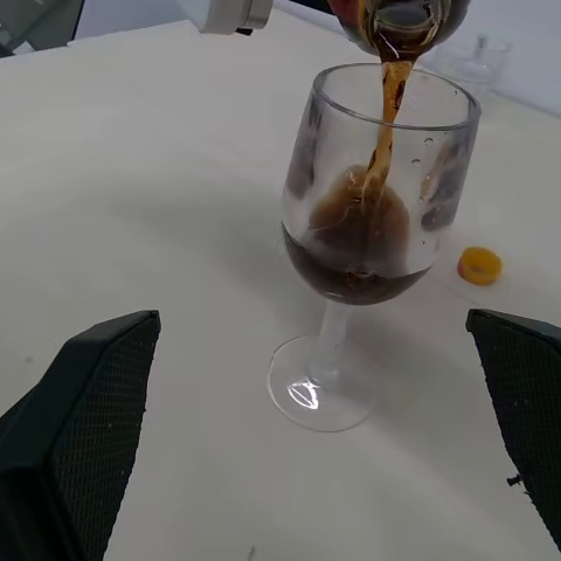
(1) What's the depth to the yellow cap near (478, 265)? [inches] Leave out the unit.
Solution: 13.7
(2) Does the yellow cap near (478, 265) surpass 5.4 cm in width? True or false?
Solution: false
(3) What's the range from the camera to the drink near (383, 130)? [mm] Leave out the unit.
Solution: 144
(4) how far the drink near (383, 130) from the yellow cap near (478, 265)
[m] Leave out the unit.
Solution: 0.242
